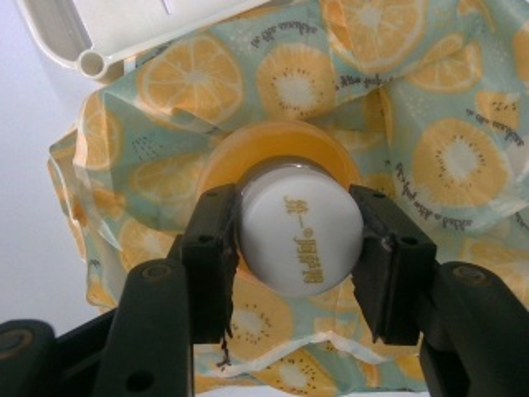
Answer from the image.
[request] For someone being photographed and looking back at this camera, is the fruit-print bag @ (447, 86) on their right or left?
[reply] left
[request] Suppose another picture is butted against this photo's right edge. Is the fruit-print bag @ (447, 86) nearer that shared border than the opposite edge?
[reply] yes
